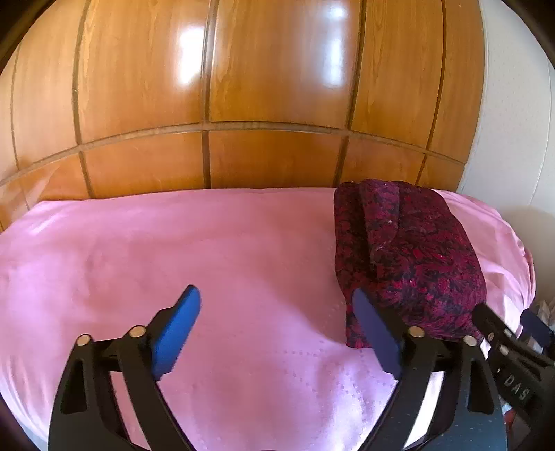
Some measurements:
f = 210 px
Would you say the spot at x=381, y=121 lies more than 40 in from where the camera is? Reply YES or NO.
NO
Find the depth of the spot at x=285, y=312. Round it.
about 9 in
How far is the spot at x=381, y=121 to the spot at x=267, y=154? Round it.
about 14 in
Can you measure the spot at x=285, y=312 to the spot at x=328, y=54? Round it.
about 22 in
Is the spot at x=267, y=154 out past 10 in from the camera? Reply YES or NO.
YES
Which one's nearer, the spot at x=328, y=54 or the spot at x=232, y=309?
the spot at x=232, y=309
